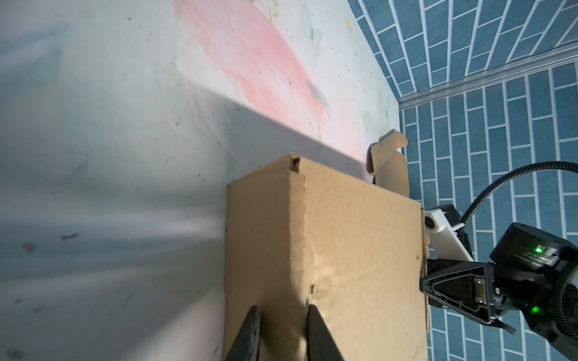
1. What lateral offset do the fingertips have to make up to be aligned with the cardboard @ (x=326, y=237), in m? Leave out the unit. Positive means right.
0.027
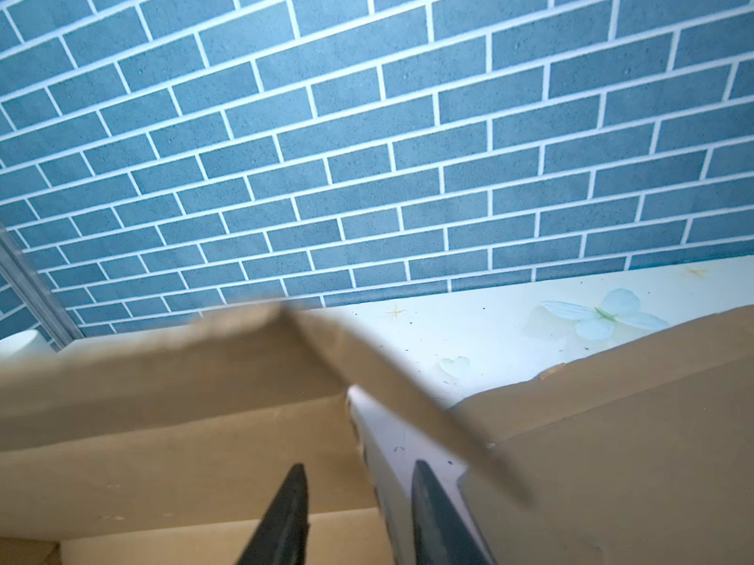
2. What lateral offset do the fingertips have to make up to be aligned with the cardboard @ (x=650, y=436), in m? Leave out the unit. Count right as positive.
0.237
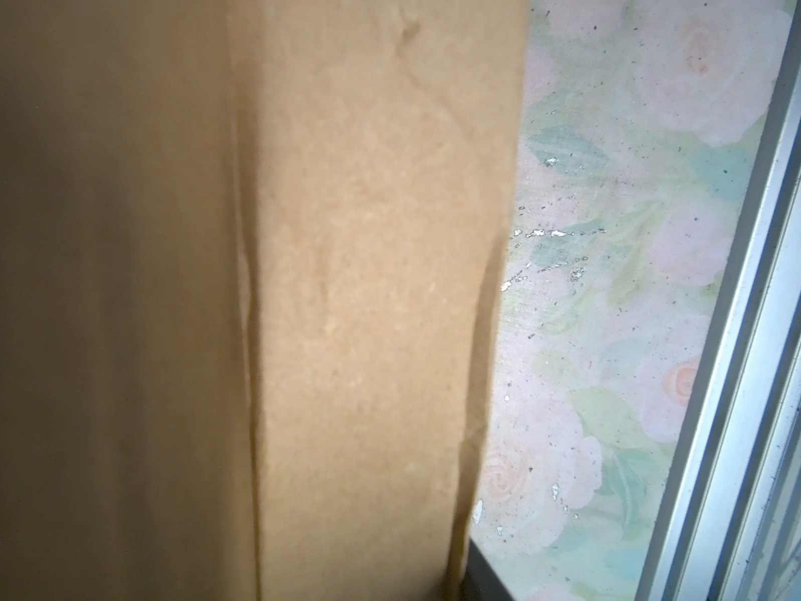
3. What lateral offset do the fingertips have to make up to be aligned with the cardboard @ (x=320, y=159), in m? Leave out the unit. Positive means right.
-0.005
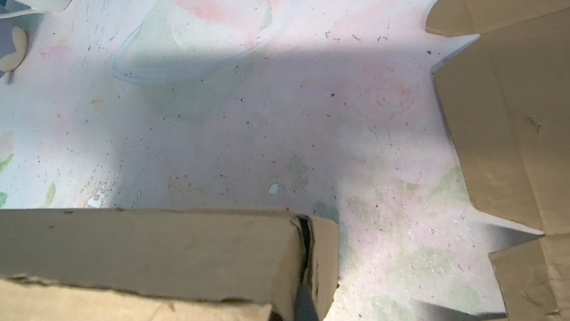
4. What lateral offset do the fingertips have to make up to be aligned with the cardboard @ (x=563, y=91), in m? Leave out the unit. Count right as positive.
0.218
